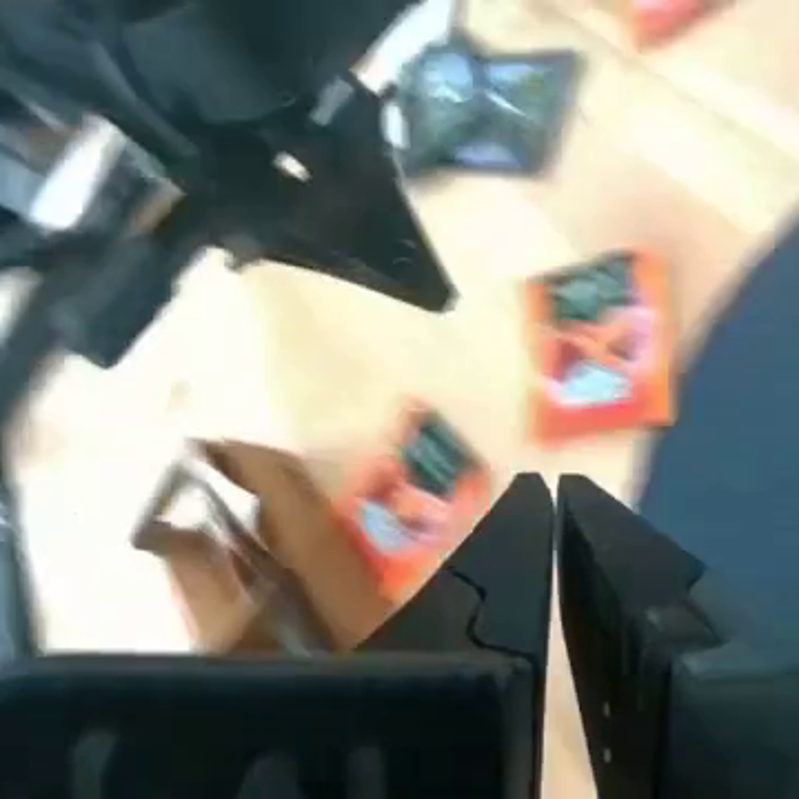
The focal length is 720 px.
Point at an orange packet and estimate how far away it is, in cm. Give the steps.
Location: (602, 320)
Endpoints: (598, 259), (605, 430)
Size in the image = sqrt((605 - 598)^2 + (430 - 259)^2) = 171 px
Physical size: about 7.6 cm
Depth = focal length * physical size / size in the image = 720 * 7.6 / 171 = 32.0 cm
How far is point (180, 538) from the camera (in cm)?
37.4
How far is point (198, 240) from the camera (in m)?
0.218
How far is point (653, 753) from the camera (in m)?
0.061
